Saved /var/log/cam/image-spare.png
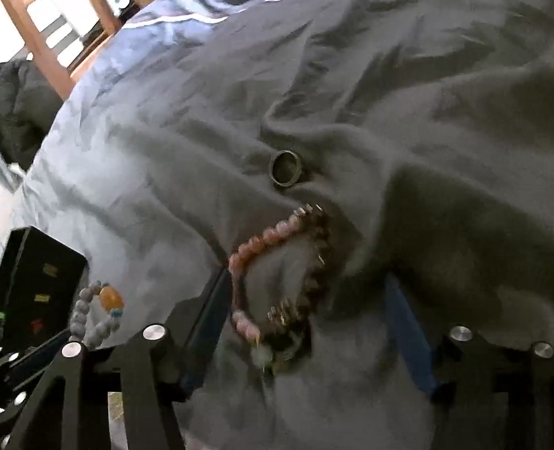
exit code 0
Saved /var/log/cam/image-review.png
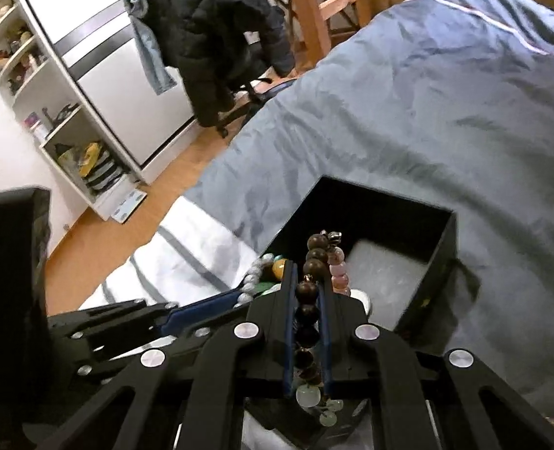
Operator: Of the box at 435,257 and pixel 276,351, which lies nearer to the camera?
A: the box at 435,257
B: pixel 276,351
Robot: B
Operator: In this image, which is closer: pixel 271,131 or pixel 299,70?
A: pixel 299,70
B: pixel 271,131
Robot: B
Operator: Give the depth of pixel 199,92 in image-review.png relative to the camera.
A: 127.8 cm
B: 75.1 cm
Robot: A
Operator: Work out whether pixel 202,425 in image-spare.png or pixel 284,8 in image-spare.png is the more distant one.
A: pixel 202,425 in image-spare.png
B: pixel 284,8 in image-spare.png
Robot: B
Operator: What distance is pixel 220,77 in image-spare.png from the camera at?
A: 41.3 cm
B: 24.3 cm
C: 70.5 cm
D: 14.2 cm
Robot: B
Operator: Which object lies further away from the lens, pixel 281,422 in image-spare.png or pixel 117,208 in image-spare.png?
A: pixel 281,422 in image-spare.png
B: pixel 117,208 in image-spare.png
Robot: B
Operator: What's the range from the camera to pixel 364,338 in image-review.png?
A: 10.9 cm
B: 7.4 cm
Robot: B
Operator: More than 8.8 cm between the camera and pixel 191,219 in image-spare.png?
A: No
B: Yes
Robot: B
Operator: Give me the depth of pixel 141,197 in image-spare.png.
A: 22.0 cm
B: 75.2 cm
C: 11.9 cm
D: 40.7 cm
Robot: A
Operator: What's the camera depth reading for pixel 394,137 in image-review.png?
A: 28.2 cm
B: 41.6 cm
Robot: A
